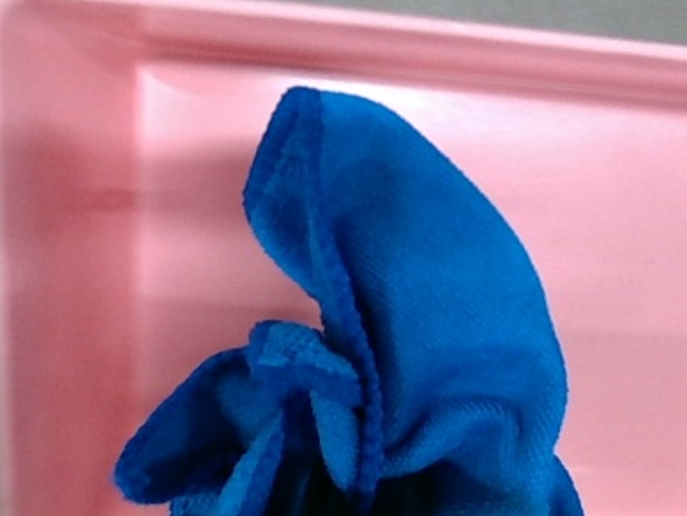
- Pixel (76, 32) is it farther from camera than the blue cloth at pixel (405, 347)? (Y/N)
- Y
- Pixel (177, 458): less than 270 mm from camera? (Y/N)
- Y
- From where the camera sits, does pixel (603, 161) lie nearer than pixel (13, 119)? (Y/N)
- N
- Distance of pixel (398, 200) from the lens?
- 141 mm
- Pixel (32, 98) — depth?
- 207 mm
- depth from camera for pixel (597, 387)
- 307 mm
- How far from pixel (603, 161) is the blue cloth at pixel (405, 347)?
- 188 mm
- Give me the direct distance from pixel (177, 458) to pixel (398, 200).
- 78 mm
